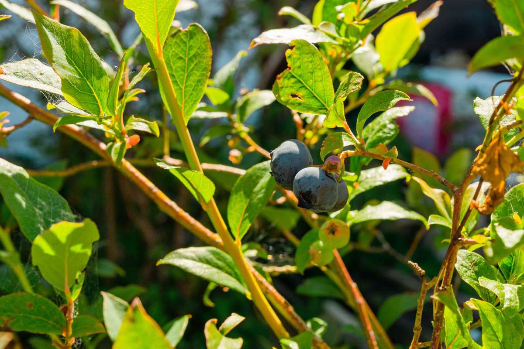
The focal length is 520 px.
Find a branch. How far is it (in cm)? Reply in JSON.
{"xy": [401, 164], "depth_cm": 14.7}
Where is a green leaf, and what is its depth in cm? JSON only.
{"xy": [74, 64], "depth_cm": 15.8}
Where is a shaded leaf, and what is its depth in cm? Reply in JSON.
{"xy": [207, 265], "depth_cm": 19.4}
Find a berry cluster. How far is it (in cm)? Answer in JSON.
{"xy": [309, 178], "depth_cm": 15.6}
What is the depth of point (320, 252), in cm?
20.1
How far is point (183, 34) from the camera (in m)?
0.179
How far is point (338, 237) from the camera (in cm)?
18.9
